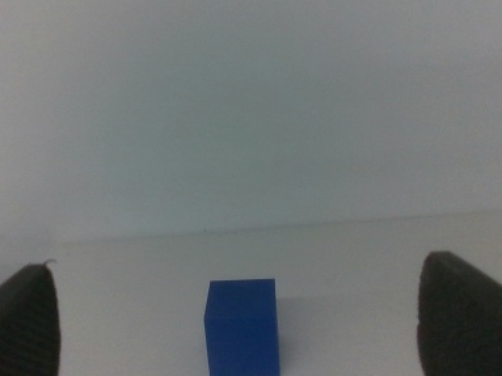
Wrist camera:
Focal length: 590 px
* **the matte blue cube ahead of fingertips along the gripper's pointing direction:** 0.241 metres.
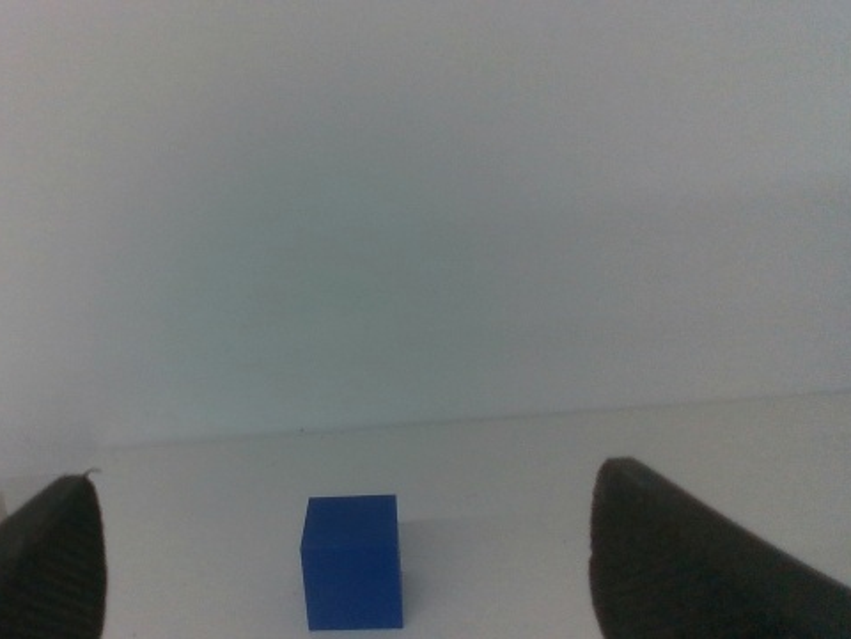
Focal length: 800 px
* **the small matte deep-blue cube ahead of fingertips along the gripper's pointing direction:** 0.241 metres.
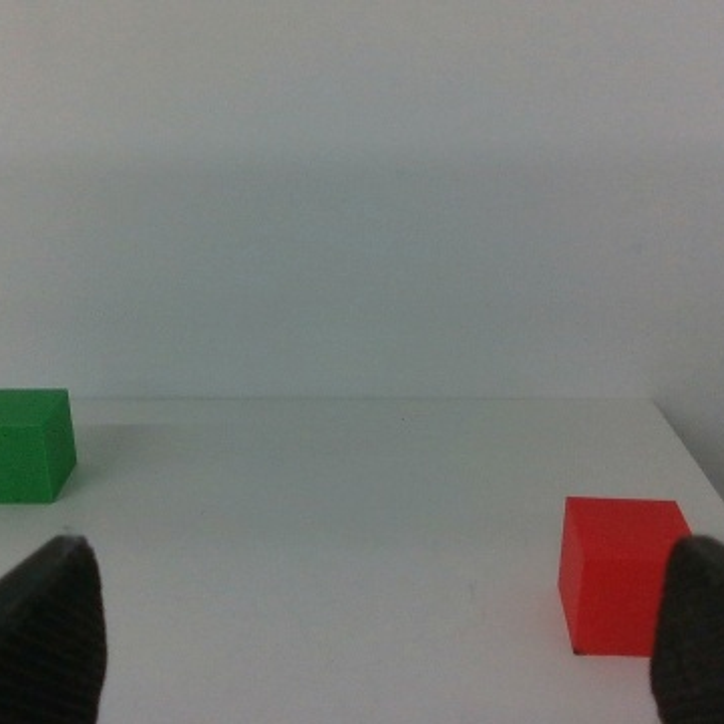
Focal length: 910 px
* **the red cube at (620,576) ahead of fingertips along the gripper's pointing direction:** 0.230 metres.
